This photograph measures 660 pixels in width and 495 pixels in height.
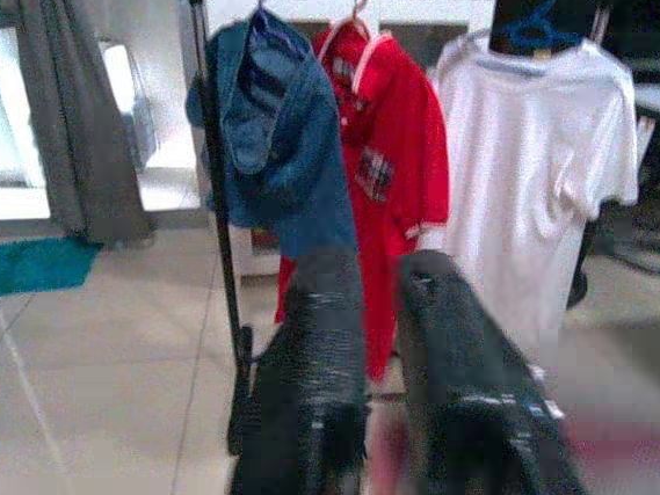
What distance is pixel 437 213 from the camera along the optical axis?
0.76m

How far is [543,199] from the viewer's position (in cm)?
85.7

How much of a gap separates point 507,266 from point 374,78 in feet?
1.57

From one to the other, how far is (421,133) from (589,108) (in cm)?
29.4

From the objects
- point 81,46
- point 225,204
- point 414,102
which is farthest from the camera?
point 81,46

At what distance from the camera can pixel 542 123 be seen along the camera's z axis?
81.5cm

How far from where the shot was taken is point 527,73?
0.81m

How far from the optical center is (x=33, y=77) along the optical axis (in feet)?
4.26

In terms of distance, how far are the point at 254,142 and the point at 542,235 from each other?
55.9cm

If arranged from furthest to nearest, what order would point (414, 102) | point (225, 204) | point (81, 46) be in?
point (81, 46), point (225, 204), point (414, 102)

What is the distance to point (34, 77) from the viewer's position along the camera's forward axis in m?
1.30

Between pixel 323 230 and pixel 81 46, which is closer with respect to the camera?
pixel 323 230

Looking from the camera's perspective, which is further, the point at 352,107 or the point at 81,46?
the point at 81,46

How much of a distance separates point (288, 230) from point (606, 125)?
1.868 feet

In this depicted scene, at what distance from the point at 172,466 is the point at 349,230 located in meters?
0.61

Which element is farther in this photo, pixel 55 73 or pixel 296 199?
pixel 55 73

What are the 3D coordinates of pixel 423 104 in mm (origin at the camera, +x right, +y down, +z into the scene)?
(143, -218, 708)

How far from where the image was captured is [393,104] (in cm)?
74.2

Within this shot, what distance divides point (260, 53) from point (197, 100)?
0.17 meters

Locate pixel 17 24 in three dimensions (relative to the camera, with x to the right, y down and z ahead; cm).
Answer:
(-81.8, -58.5, 123.0)

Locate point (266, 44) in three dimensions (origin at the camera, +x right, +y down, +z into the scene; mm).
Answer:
(-101, -322, 738)

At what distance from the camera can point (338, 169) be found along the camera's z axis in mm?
770

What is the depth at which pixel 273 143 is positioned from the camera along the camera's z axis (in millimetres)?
751
